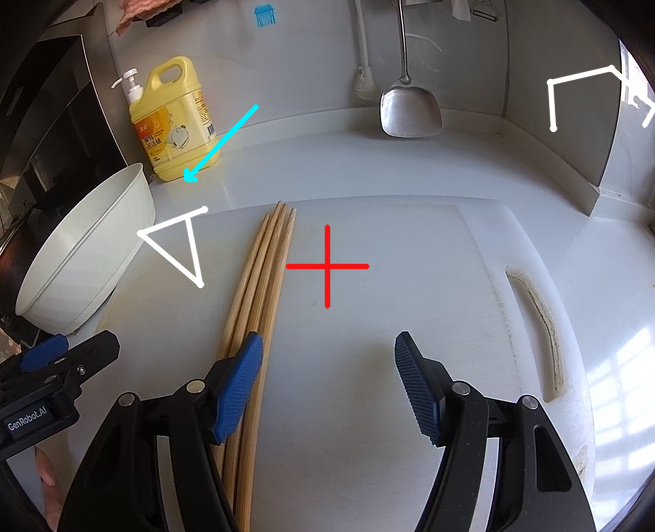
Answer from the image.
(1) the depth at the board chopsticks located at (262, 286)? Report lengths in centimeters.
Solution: 15.7 cm.
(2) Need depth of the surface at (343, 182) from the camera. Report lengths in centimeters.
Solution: 25.6 cm.
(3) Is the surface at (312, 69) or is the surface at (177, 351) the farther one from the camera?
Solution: The surface at (312, 69).
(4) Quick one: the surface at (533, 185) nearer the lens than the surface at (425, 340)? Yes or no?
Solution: No.
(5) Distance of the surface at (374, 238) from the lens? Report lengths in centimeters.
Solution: 18.0 cm.
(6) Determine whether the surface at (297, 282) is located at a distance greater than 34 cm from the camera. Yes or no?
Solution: No.
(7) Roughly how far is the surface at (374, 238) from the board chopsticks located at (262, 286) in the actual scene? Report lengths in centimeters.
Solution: 8.6 cm.
